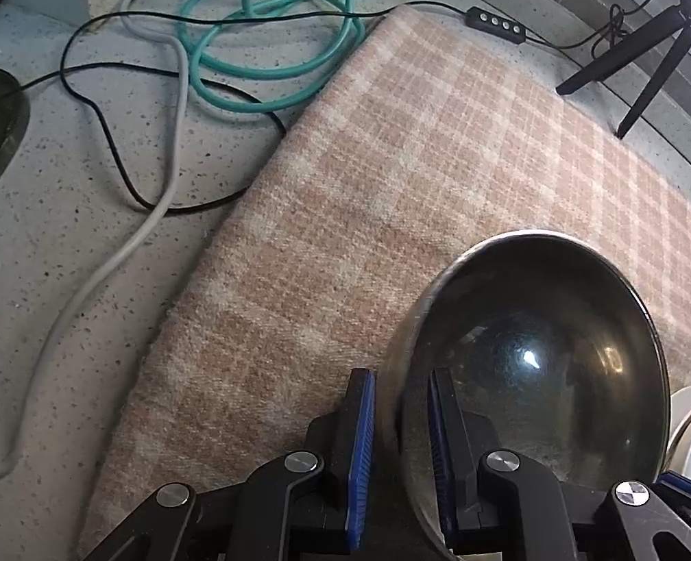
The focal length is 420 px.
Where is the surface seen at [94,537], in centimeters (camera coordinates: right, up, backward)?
(-11.8, -11.5, -14.0)

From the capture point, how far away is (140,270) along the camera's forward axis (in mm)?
209

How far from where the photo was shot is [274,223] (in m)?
0.202

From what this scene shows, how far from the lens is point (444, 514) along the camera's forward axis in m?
0.072

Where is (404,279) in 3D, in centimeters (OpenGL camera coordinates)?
(3.0, 0.1, -21.4)

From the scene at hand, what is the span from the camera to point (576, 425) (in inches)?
6.75

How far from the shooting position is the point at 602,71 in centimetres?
31.6

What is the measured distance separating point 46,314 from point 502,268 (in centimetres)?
23.1

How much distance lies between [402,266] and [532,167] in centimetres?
13.1

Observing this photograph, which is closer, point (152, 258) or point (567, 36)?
point (152, 258)

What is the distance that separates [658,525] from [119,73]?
343mm

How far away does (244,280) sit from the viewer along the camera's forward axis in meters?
0.191

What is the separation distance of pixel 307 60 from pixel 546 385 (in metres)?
0.268

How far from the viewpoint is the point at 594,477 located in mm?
156

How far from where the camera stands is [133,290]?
0.205m

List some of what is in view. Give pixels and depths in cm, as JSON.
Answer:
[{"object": "pink plaid cloth", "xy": [444, 145], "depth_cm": 24.7}, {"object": "steel bowl", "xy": [546, 364], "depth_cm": 17.4}]

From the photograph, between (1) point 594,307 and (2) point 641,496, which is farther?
(1) point 594,307

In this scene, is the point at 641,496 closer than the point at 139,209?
Yes
